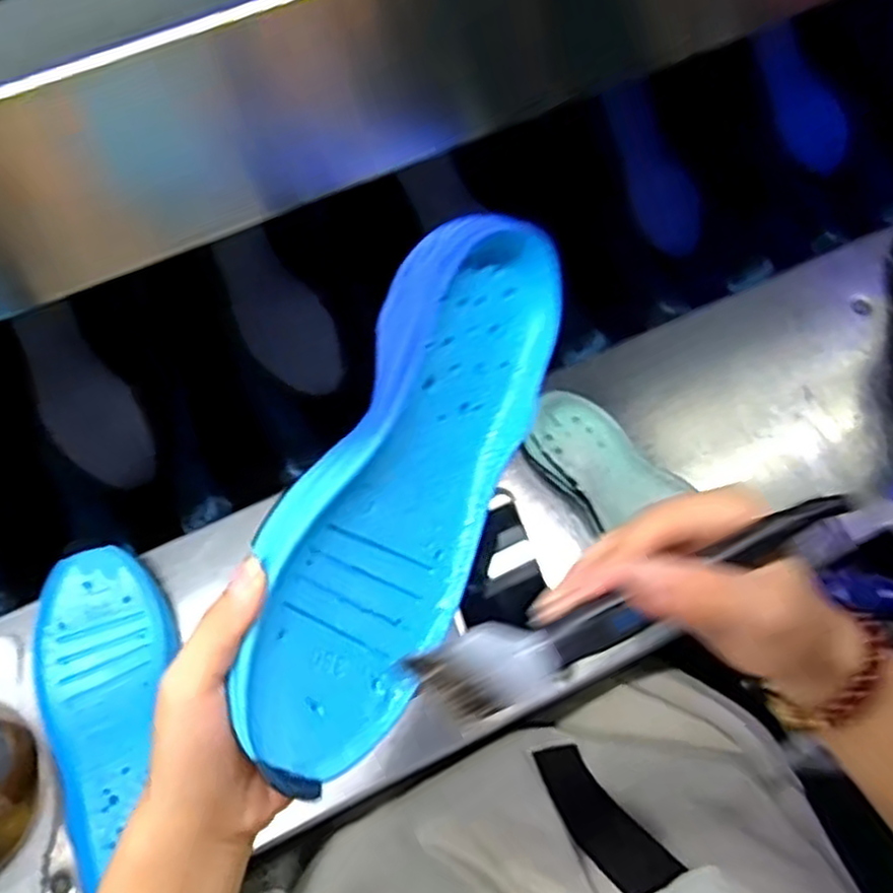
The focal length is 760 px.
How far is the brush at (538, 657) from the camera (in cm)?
28.1
